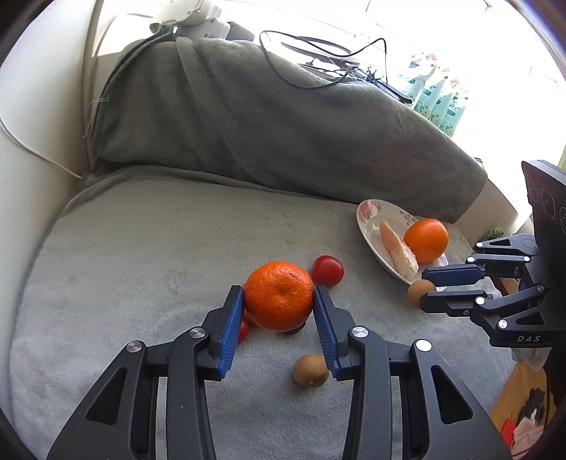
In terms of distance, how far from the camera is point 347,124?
24.4 centimetres

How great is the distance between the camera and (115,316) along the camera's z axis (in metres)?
0.130

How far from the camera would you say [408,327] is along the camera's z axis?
0.655 feet

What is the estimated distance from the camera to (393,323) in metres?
0.200

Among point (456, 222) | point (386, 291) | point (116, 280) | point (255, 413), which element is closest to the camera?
point (255, 413)

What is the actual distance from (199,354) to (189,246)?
15.2 cm

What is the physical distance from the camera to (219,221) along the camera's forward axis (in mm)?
243

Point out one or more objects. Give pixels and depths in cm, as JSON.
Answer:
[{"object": "large mandarin", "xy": [278, 295], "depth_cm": 10.7}]

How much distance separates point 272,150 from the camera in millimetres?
270

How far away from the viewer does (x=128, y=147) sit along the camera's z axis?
219 mm

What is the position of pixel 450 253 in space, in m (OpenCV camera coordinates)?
(0.358, 0.038, 0.350)

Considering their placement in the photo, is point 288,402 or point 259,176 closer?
point 288,402

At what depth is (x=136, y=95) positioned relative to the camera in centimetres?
18.4

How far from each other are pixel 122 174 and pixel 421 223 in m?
0.432

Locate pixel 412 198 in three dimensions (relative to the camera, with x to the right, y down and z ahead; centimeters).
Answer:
(27.5, -7.5, 38.2)

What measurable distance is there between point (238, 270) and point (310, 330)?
87 millimetres

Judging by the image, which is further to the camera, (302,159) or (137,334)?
(302,159)

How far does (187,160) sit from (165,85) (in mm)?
112
